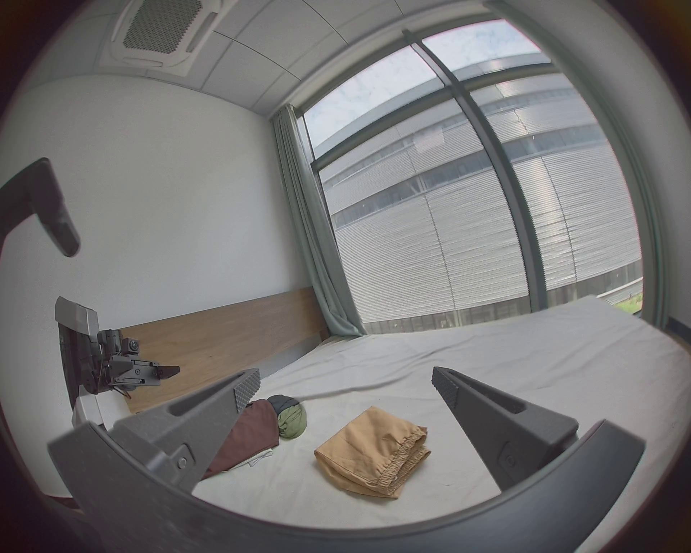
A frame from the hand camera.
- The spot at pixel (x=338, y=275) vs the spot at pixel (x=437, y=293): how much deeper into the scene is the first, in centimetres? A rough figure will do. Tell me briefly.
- By about 27 cm.
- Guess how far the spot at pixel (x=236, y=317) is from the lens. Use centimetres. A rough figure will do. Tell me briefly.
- 103 cm from the camera.
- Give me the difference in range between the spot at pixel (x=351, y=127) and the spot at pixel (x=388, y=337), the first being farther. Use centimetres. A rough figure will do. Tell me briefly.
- It's 22 cm farther away.
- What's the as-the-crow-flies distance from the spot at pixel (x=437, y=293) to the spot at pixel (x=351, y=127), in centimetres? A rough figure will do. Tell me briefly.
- I get 164 cm.
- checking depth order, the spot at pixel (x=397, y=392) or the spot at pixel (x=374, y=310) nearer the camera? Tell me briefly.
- The spot at pixel (x=397, y=392) is closer.
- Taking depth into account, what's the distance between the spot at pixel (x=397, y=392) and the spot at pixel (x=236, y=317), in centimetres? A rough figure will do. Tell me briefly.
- 97 cm or so.
